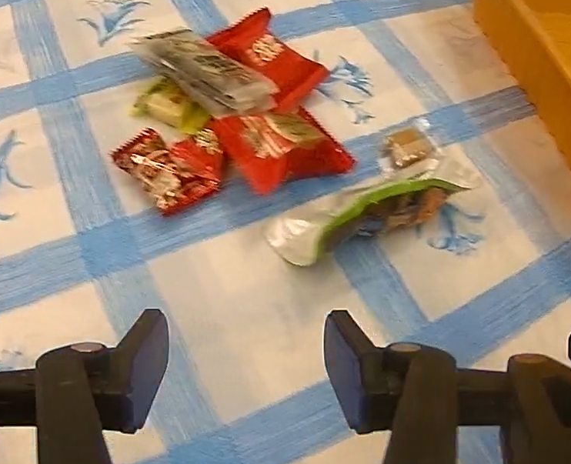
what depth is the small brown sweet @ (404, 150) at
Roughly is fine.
~324 mm
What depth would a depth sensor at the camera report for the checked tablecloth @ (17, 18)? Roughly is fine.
~356 mm
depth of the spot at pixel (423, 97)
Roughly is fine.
~366 mm
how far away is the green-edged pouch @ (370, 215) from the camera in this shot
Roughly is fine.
~283 mm
